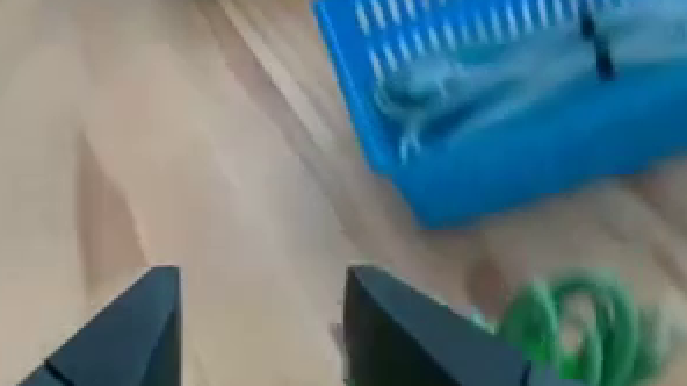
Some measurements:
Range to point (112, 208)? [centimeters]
about 36.5 cm
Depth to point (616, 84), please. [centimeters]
about 29.6 cm
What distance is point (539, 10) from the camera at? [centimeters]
about 36.1 cm
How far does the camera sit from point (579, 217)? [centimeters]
about 30.7 cm
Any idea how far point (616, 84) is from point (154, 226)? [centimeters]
about 20.4 cm
